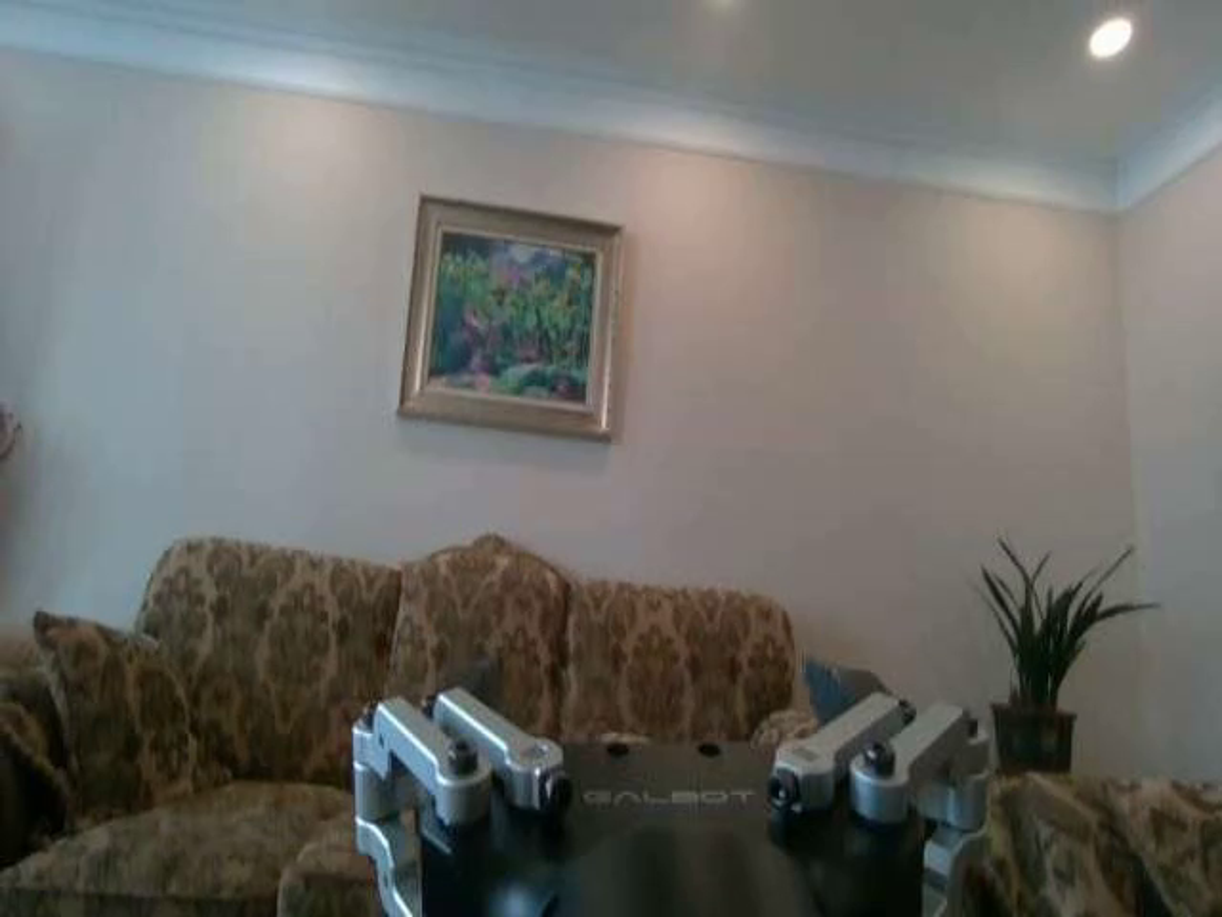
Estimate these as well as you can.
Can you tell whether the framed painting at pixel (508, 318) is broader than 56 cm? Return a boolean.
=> True
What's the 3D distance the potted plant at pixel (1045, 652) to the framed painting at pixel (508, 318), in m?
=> 2.124 m.
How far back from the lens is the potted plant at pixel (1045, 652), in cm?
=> 213.4 cm.
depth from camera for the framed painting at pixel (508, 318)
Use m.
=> 2.377 m.
